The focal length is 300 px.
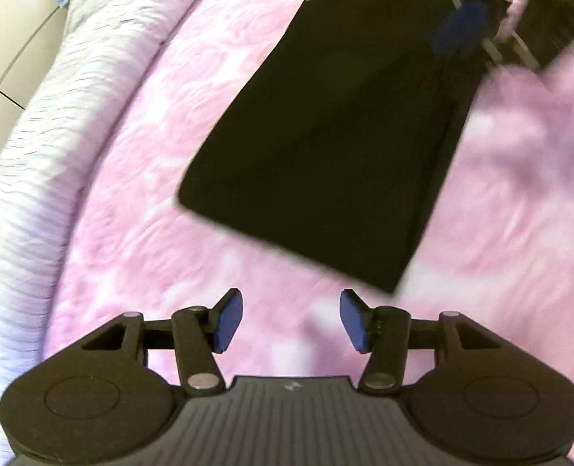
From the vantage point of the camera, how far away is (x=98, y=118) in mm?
397

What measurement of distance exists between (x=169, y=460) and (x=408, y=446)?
0.047 metres

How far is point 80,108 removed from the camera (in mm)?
385

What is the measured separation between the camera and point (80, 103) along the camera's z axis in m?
0.387

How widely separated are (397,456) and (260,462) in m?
0.026

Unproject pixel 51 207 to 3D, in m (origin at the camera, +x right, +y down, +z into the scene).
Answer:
(-0.353, -0.037, 0.344)

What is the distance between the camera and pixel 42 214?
0.335 m

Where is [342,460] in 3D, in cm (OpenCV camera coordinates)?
(1.0, 4.3, 4.4)

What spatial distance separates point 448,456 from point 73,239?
0.493 meters

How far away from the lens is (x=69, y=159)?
1.201 feet

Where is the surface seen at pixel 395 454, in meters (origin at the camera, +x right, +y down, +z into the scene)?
(0.021, 0.043, 0.044)

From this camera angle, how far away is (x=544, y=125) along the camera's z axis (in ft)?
0.634

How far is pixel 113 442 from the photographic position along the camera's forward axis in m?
0.043

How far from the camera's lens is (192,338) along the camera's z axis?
81 millimetres

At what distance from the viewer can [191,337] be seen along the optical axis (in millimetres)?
82
